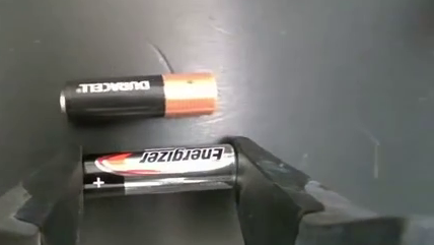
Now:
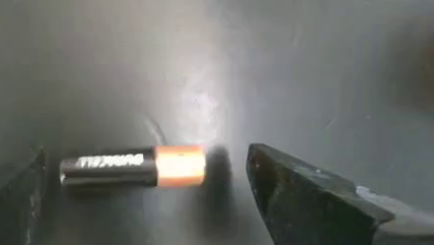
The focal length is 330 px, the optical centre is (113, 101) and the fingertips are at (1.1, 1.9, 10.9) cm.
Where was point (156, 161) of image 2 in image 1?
[163, 88]
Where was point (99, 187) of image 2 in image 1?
[103, 113]
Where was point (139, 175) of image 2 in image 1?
[145, 101]
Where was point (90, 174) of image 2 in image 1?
[93, 100]
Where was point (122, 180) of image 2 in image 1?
[127, 107]
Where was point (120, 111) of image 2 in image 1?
[121, 40]
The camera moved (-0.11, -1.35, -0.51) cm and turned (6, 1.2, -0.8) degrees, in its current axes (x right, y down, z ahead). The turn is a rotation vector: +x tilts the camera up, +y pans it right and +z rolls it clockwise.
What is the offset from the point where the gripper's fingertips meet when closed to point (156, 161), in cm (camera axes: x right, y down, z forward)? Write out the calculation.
In image 1: (163, 88)
Lens distortion: small
With the camera's turn undone = (163, 88) rotated by (-6, -1.2, 0.8) degrees = (156, 123)
Shift in y = 123 − 161 = -38 px
Pixels from centre = 123 − 101 = 22 px
Depth = (focal length × move down − pixels from centre × move ahead) ÷ shift = (330 × (-1.35) − 22 × (-0.51)) ÷ (-38) = (-445.5 − (-11.22)) ÷ (-38) = -434.28 ÷ (-38) = 11.4 cm
Right of the camera = (x − centre x) × depth ÷ focal length = (156 − 113) × 11.4 ÷ 330 = 1.5 cm
Down from the camera = (y − centre y) × depth ÷ focal length = (161 − 101) × 11.4 ÷ 330 = 2.1 cm
From the fingertips = (right, down, depth) − fingertips = (1.5, 2.1, 11.4) − (1.1, 1.9, 10.9) = (0.4, 0.2, 0.5) cm
Between the fingers? yes
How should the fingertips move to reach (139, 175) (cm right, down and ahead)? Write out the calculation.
In image 1: (145, 101)
Lens distortion: small
With the camera's turn undone = (145, 101) rotated by (-6, -1.2, 0.8) degrees = (138, 136)
Shift in y = 136 − 175 = -39 px
Pixels from centre = 136 − 101 = 35 px
Depth = (focal length × move down − pixels from centre × move ahead) ÷ shift = (330 × (-1.35) − 35 × (-0.51)) ÷ (-39) = (-445.5 − (-17.85)) ÷ (-39) = -427.65 ÷ (-39) = 11.0 cm
Right of the camera = (x − centre x) × depth ÷ focal length = (139 − 113) × 11.0 ÷ 330 = 0.9 cm
Down from the camera = (y − centre y) × depth ÷ focal length = (175 − 101) × 11.0 ÷ 330 = 2.5 cm
From the fingertips = (right, down, depth) − fingertips = (0.9, 2.5, 11.0) − (1.1, 1.9, 10.9) = (-0.2, 0.6, 0.1) cm
Between the fingers? yes
